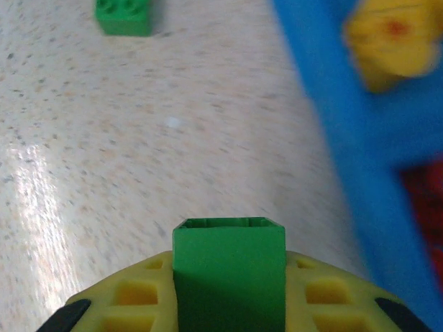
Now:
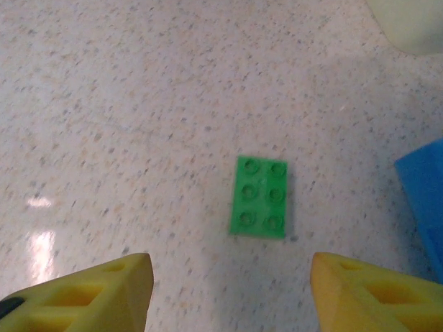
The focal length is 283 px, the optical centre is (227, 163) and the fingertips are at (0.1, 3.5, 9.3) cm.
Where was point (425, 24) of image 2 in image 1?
out of view
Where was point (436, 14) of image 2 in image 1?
out of view
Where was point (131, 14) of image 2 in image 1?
out of view
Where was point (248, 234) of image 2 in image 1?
[118, 27]
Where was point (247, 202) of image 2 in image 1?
out of view
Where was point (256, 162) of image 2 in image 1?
out of view
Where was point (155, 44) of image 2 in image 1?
out of view
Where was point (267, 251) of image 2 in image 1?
[142, 46]
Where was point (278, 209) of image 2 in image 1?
out of view
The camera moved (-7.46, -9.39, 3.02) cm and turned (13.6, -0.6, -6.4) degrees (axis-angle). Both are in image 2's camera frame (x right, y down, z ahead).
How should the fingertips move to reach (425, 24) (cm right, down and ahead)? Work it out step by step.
In image 1: out of view, so can't triangulate
Depth ≈ 21.4 cm
Right of the camera ≈ 15.2 cm
Down from the camera ≈ -10.7 cm
From the fingertips = (right, down, depth) - fingertips = (15.2, -10.7, 21.4) - (0.1, 3.5, 9.3) = (15.1, -14.2, 12.1) cm
Would the fingertips close on that exact spot? no
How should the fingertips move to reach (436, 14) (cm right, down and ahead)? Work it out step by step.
In image 1: out of view, so can't triangulate
Depth ≈ 20.5 cm
Right of the camera ≈ 15.4 cm
Down from the camera ≈ -11.0 cm
From the fingertips = (right, down, depth) - fingertips = (15.4, -11.0, 20.5) - (0.1, 3.5, 9.3) = (15.3, -14.5, 11.2) cm
Would the fingertips close on that exact spot? no
